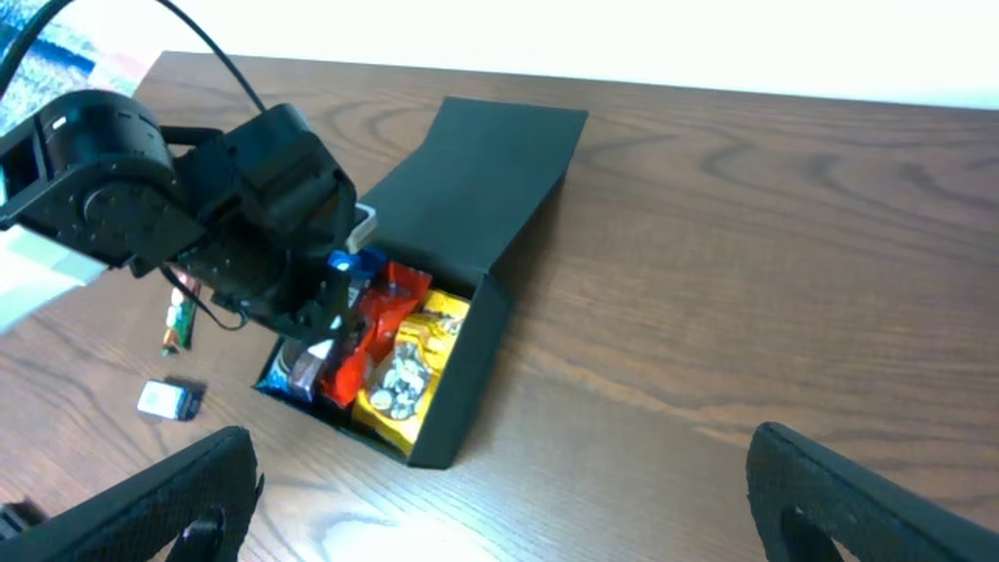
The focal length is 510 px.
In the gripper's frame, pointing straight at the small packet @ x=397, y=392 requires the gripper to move down.
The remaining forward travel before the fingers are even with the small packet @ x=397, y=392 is 320 mm.
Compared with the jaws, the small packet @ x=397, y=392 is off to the left.
